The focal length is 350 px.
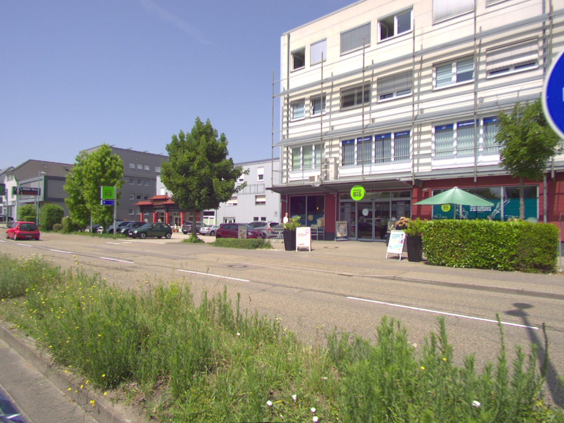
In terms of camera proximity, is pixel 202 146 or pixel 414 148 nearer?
pixel 414 148

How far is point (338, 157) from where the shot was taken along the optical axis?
22.0m

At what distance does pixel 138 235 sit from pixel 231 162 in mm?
11331

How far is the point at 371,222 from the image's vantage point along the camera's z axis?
24194 mm

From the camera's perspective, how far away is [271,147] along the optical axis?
23.6 meters

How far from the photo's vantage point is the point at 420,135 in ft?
62.3

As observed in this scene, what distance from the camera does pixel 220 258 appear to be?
15325mm

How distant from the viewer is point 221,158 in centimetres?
2137

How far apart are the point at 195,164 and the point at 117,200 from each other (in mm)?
11671

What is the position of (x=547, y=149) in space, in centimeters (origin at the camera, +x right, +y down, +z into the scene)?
(827, -188, 1143)

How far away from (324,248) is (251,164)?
30415 millimetres

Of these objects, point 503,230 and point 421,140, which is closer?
point 503,230

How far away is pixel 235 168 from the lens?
75.4 ft

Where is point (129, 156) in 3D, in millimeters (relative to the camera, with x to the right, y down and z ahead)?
(-28423, -9949, 64216)

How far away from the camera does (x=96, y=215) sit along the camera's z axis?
28.9 meters

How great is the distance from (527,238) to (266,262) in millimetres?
8658

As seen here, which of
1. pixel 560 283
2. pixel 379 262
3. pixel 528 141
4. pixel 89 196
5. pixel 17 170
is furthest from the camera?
pixel 17 170

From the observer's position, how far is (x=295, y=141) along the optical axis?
75.1ft

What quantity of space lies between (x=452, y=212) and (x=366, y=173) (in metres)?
5.07

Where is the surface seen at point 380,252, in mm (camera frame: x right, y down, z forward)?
(4471, 1806, 16367)

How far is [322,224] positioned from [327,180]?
2781mm

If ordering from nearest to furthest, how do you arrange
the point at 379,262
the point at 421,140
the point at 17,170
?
the point at 379,262, the point at 421,140, the point at 17,170
